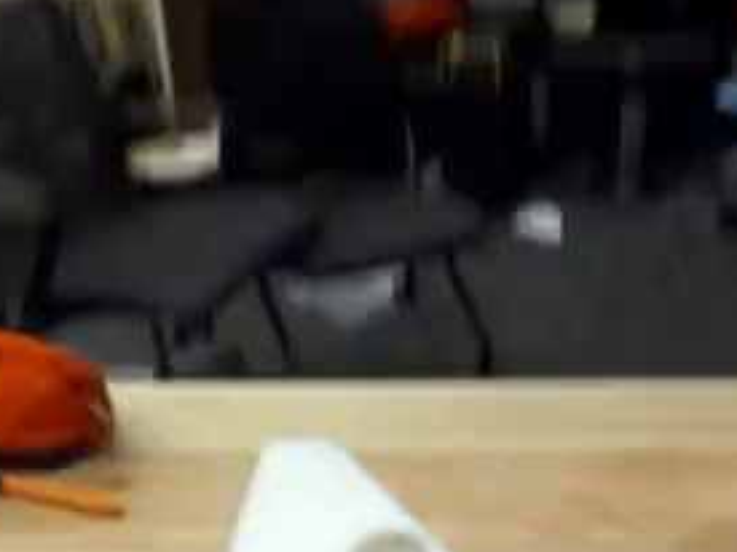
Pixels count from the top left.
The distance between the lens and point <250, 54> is 7.0 feet.
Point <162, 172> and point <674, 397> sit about 8.5 feet from each other.
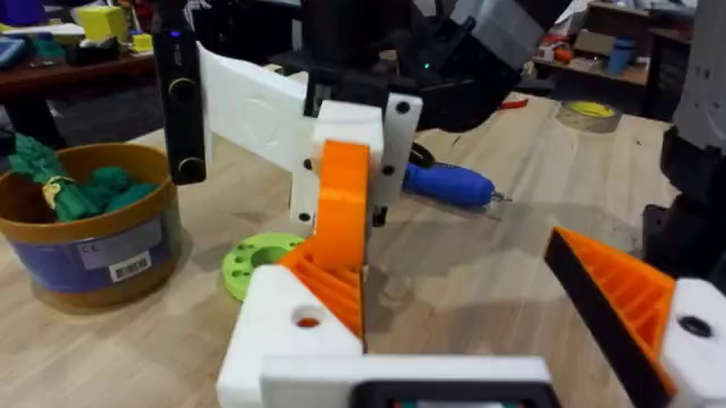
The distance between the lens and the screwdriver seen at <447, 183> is 1.7 feet.
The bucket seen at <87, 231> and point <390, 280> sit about 0.8 feet from each other.
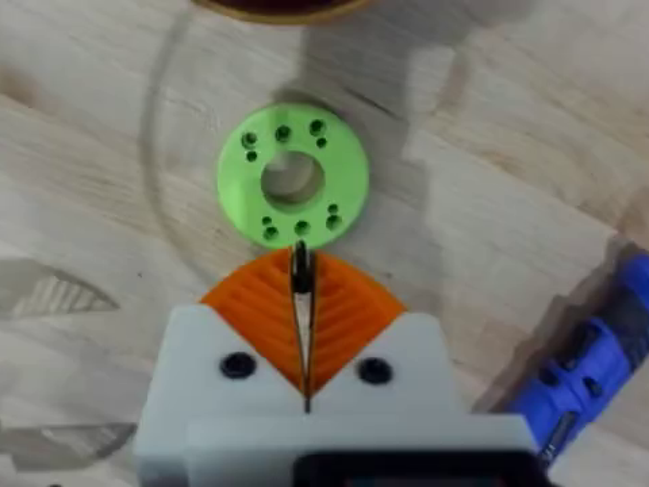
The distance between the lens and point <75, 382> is 1.1 feet.
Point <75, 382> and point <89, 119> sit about 0.6 feet from each other.
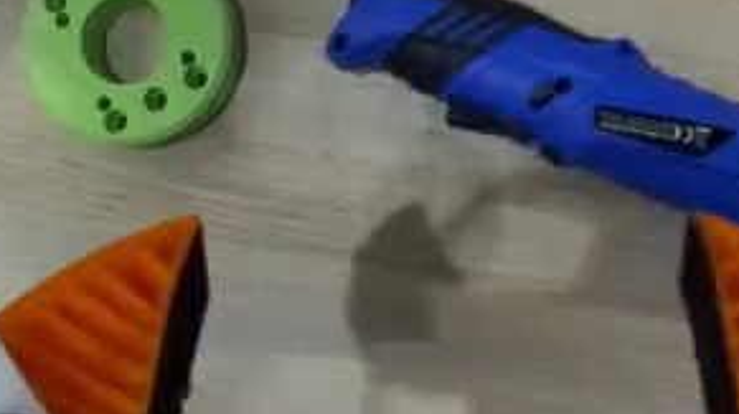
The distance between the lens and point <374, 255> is 1.3 feet.
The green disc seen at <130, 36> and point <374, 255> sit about 0.5 feet from each other.
